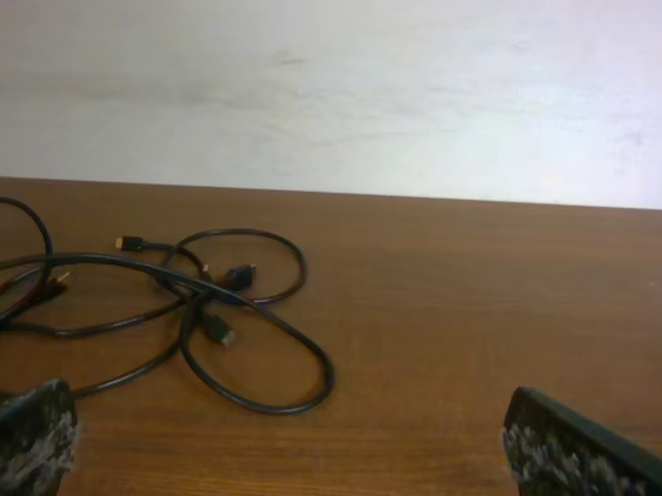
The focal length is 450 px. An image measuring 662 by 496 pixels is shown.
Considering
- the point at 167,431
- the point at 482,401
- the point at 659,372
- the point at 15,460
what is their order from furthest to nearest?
the point at 659,372 > the point at 482,401 > the point at 167,431 > the point at 15,460

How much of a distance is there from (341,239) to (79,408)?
0.316 metres

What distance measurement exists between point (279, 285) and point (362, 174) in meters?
0.254

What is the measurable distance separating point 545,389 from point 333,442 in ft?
0.549

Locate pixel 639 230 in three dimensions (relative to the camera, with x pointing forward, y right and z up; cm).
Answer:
(58.7, 38.6, 2.2)

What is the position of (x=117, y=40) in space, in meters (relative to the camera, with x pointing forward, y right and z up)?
(0.529, -0.261, 0.255)

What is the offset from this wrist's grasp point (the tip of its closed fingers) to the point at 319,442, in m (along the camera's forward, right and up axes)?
(0.189, 0.000, -0.090)

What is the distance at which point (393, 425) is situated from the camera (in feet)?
0.989

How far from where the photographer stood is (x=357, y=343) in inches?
14.45

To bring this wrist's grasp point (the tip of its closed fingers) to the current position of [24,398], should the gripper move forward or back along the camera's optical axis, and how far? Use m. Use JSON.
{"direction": "back", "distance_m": 0.019}

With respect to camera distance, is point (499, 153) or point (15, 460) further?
point (499, 153)

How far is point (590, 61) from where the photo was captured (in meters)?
0.550

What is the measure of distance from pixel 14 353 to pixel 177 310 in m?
0.126

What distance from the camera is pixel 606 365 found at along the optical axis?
368 mm

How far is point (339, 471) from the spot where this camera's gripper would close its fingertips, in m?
0.200

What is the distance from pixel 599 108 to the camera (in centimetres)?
57.9

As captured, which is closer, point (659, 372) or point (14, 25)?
point (659, 372)

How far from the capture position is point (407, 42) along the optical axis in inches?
21.09

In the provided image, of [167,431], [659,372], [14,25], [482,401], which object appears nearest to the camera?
[167,431]

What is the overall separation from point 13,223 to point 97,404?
1.059 feet

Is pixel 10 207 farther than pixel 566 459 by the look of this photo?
Yes

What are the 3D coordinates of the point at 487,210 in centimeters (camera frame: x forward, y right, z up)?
(61.3, 20.7, 5.1)

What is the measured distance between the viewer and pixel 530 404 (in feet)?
0.299

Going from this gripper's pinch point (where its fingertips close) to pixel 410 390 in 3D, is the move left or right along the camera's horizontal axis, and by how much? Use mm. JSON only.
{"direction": "right", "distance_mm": 65}

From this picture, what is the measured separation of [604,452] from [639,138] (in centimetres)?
65.8

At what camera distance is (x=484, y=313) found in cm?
41.5

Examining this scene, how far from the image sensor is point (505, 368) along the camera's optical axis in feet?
1.167
